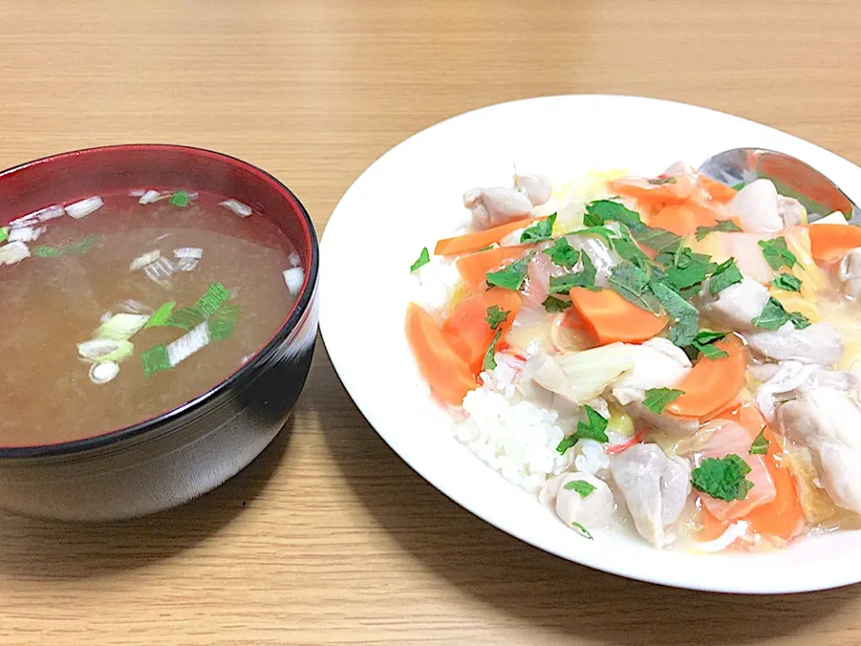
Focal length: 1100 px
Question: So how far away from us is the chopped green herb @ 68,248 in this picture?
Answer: 38.6 centimetres

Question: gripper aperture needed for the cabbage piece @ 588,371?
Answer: 1.6 centimetres

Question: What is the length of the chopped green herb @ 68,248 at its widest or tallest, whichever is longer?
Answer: 2.4 centimetres

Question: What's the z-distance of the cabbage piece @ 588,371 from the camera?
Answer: 37.9 centimetres

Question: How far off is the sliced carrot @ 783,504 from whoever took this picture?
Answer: 35.4 centimetres

